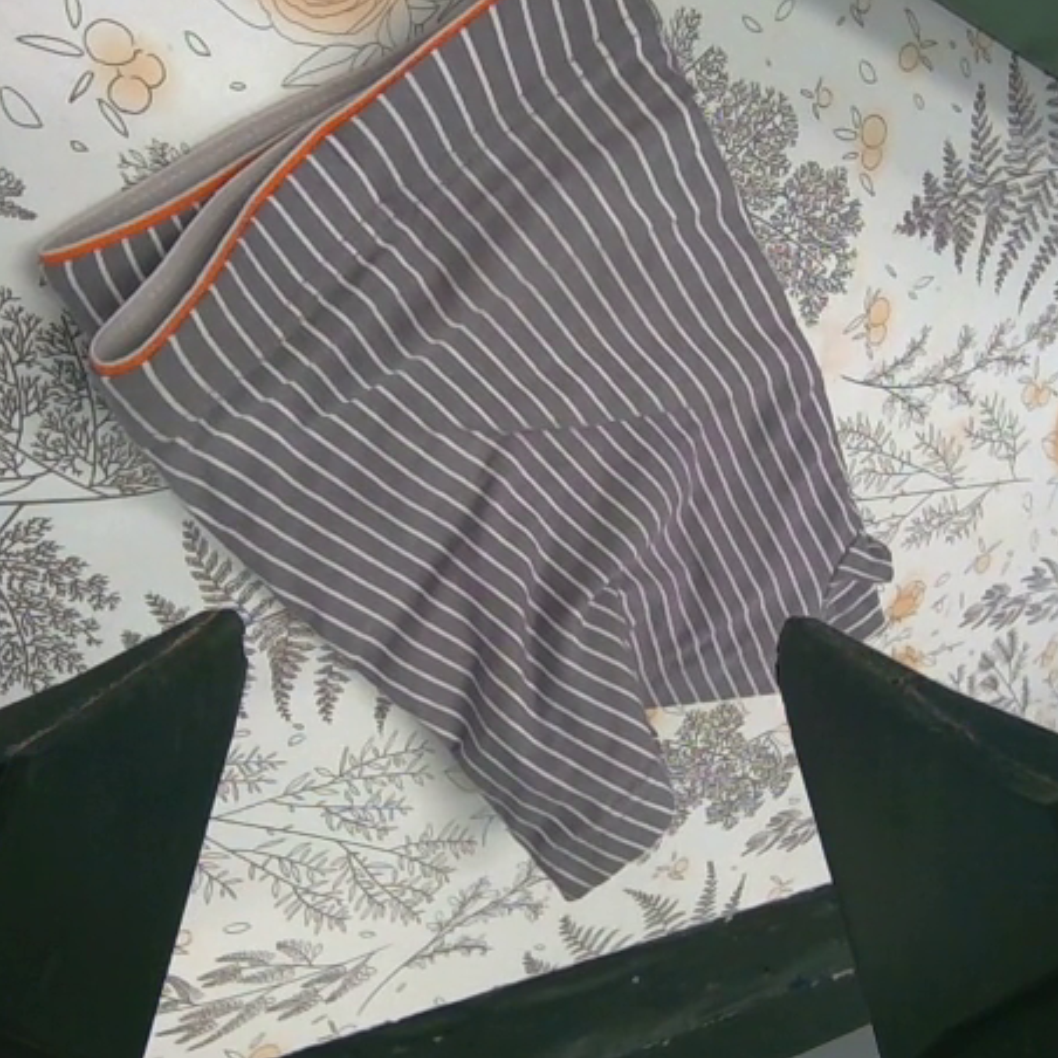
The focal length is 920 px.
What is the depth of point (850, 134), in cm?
28.4
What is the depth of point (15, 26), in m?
0.178
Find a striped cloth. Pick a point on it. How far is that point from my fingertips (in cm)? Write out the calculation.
Where the fingertips would meet: at (509, 634), depth ≈ 14.9 cm
Striped cloth: at (445, 333), depth ≈ 22.8 cm
Ahead = object depth − fingertip depth = 22.8 − 14.9 = 7.9 cm
Right of the fingertips ≈ -1.6 cm
Down from the fingertips ≈ -6.5 cm
Distance = √(ahead² + right² + down²) = √(7.9² + (-1.6)² + (-6.5)²) = 10.4 cm
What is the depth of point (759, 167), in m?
0.272
